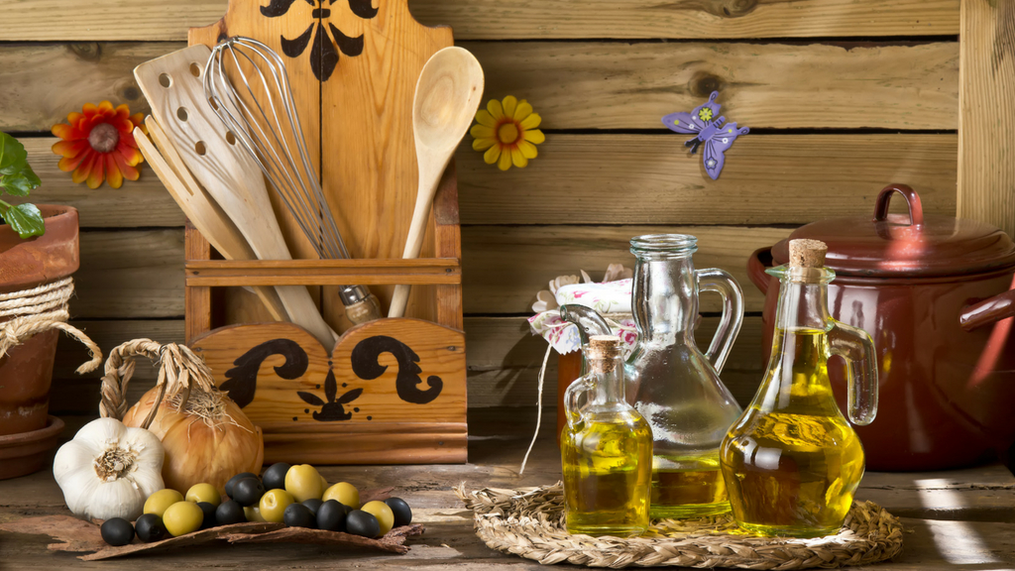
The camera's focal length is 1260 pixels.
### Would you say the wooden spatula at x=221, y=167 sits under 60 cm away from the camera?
no

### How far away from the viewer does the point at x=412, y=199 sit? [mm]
about 919 mm

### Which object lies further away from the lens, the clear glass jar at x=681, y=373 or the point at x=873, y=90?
the point at x=873, y=90

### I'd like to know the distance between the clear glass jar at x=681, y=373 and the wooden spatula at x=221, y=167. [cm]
about 36.9 cm

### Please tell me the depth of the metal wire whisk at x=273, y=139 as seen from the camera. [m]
about 0.912 m

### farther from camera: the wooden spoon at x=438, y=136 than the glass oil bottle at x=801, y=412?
yes

